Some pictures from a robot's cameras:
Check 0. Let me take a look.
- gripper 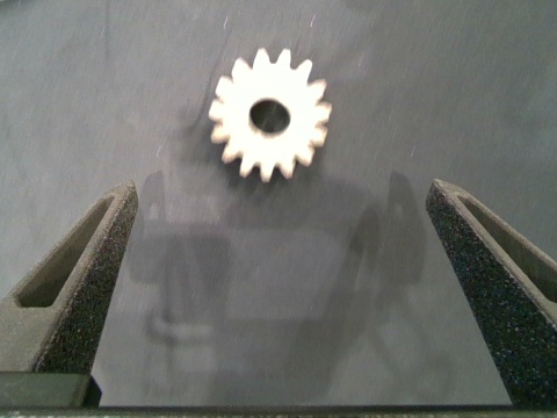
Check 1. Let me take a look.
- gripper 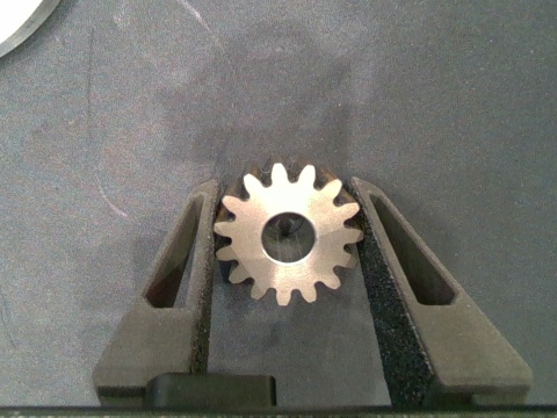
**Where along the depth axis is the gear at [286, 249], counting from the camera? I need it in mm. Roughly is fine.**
116 mm

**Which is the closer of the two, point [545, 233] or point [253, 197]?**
Point [253, 197]

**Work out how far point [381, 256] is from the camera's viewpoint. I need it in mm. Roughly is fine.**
90 mm

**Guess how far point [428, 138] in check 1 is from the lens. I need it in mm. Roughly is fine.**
127 mm

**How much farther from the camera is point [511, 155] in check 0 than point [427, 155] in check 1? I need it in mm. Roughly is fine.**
38 mm

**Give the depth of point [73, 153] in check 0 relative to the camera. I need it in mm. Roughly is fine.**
157 mm

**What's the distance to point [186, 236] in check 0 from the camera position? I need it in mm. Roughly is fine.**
168 mm

